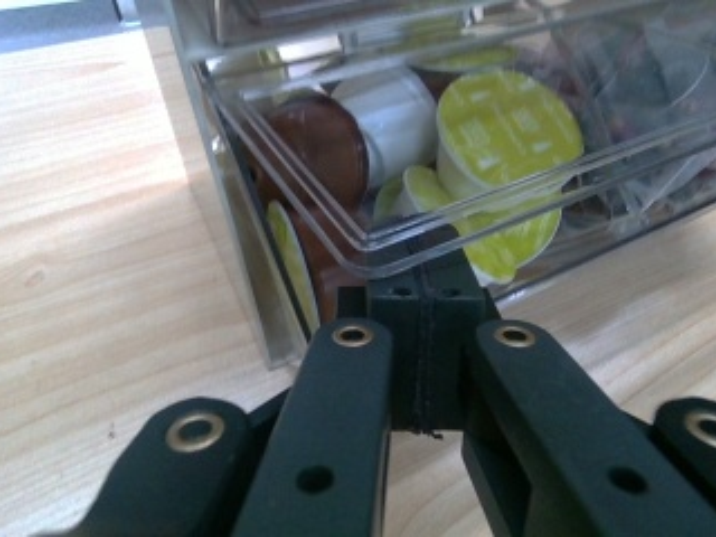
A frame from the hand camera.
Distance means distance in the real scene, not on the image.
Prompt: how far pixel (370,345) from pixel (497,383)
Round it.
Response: 2 centimetres

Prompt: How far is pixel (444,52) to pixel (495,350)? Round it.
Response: 14 centimetres

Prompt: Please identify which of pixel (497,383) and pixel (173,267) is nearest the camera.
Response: pixel (497,383)

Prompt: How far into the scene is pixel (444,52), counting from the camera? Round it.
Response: 18 centimetres

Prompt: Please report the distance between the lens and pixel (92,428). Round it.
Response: 19 centimetres

